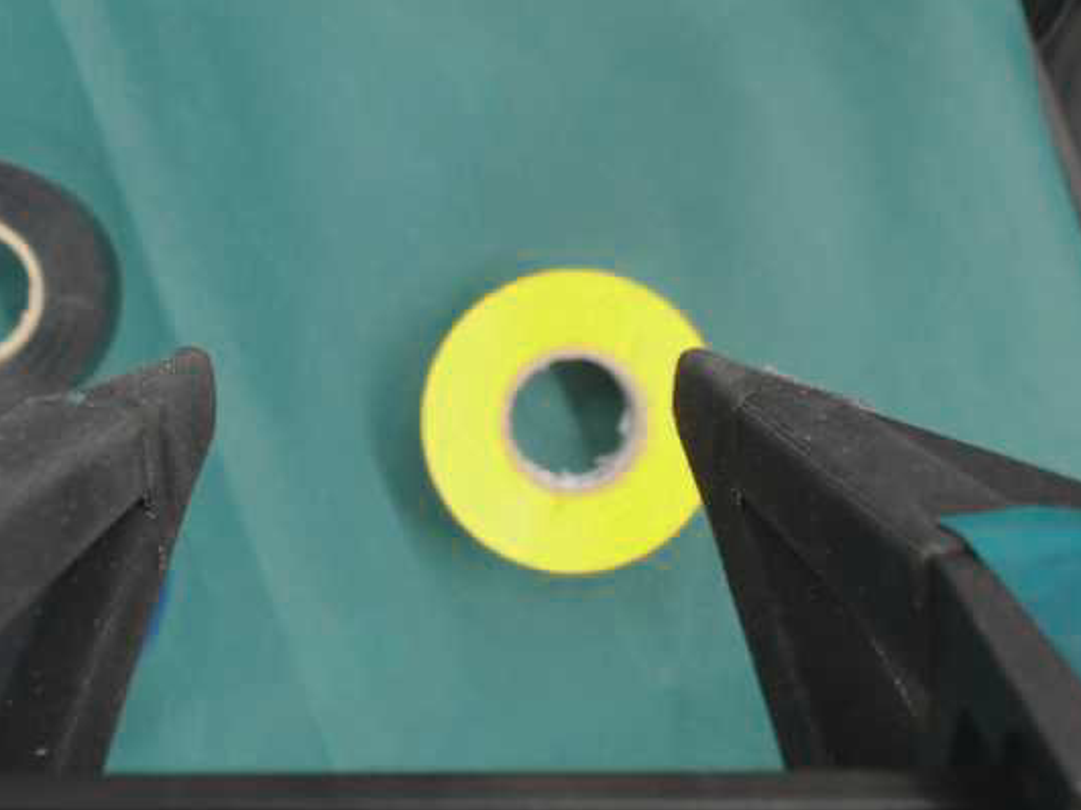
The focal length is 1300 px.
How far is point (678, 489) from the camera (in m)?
0.324
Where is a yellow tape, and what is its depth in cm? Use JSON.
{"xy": [554, 524], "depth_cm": 32.4}
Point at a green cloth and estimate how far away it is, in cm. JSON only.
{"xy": [340, 106], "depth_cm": 34.2}
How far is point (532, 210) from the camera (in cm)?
34.2
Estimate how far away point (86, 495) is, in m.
0.122
